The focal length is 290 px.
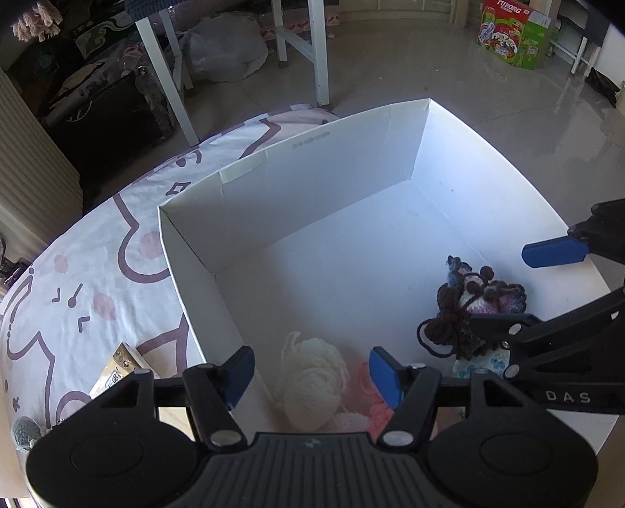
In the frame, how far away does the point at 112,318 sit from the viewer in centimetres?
27.6

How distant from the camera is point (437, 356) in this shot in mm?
235

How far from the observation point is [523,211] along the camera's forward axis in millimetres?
193

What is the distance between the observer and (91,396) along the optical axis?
0.711ft

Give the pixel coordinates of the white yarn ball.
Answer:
(311, 385)

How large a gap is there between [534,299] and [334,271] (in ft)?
0.67

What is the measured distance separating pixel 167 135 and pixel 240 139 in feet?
1.46

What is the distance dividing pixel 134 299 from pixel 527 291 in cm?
41.2

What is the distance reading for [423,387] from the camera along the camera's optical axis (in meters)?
0.08

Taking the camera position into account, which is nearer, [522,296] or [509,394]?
[509,394]

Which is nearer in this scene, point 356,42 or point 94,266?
point 94,266

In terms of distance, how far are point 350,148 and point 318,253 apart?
4.16 inches

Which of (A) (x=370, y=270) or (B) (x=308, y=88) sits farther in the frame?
(B) (x=308, y=88)

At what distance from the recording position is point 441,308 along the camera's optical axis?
21.9 centimetres

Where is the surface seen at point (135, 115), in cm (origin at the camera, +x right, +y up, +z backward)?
(-43.8, 42.2, -53.4)

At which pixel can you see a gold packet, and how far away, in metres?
(117, 369), 0.226 metres

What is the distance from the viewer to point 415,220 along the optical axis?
297 millimetres

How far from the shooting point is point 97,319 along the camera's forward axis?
0.28 meters

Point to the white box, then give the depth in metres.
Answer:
[313,156], 0.223 metres

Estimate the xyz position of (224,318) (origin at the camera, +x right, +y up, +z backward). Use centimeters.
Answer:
(-7.2, -2.7, -23.3)

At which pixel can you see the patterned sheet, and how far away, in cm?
[78,281], 29.9 cm
